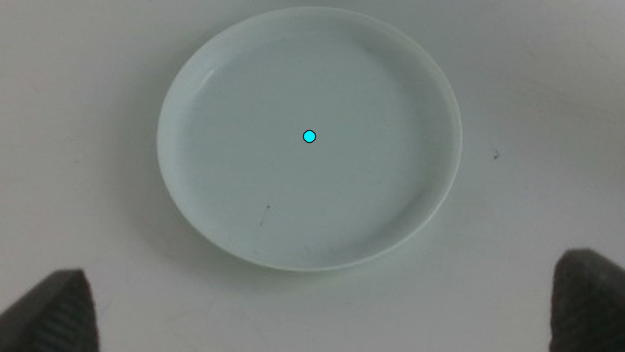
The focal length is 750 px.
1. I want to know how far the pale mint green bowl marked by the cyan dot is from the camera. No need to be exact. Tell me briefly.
The depth is 49 cm.
